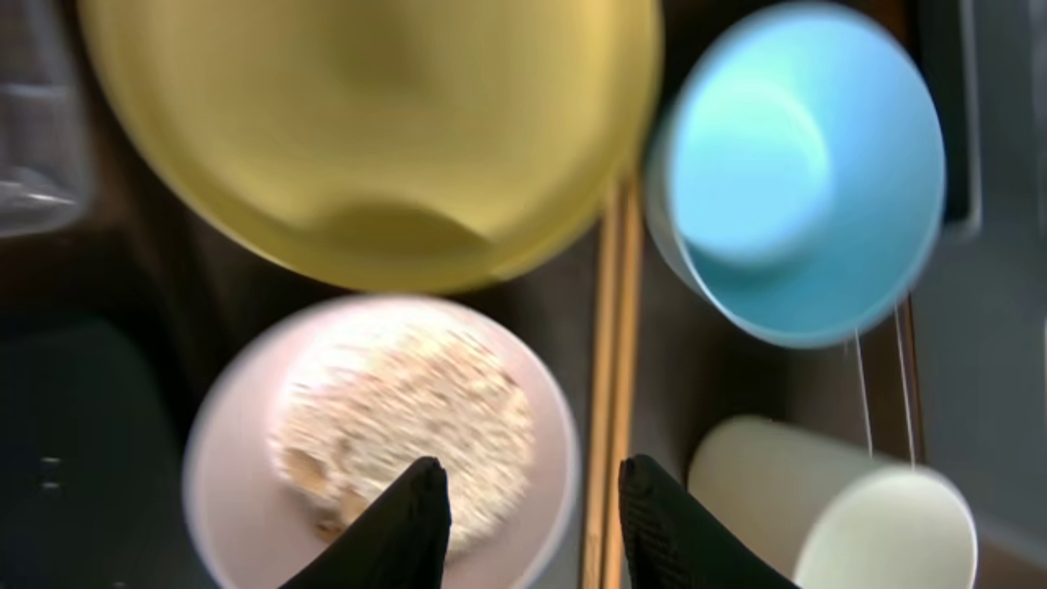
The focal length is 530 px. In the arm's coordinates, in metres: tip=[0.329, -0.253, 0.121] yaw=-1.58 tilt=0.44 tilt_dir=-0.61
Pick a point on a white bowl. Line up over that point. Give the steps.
White bowl: pixel (252, 530)
Going straight down, the gripper lands at: (448, 356)
Gap right in the picture ≈ -0.068 m
Gap up in the picture ≈ -0.056 m
Picture right, in the arm's axes = (cos(yaw), sin(yaw)) = (cos(-1.58), sin(-1.58)) = (-0.009, -1.000)
Picture up, in the arm's axes = (-sin(yaw), cos(yaw)) = (1.000, -0.009)
Move = gap right · picture right + gap up · picture up = -0.068 · (-0.009, -1.000) + (-0.056) · (1.000, -0.009) = (-0.055, 0.069) m
Goal = tip + move = (0.329, -0.253) + (-0.055, 0.069) = (0.274, -0.184) m
Distance to move = √((-0.055)² + 0.069²) = 0.088 m
Lined up before moving (within 0.02 m)? 0.088 ≥ 0.02, so no
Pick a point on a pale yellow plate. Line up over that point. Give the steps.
Pale yellow plate: pixel (398, 138)
Going straight down, the gripper lands at: (448, 356)
Gap right in the picture ≈ -0.017 m
Gap up in the picture ≈ 0.083 m
Picture right, in the arm's axes = (cos(yaw), sin(yaw)) = (cos(-1.58), sin(-1.58)) = (-0.009, -1.000)
Picture up, in the arm's axes = (-sin(yaw), cos(yaw)) = (1.000, -0.009)
Move = gap right · picture right + gap up · picture up = -0.017 · (-0.009, -1.000) + 0.083 · (1.000, -0.009) = (0.083, 0.016) m
Goal = tip + move = (0.329, -0.253) + (0.083, 0.016) = (0.412, -0.237) m
Distance to move = √(0.083² + 0.016²) = 0.085 m
Lined up before moving (within 0.02 m)? 0.085 ≥ 0.02, so no
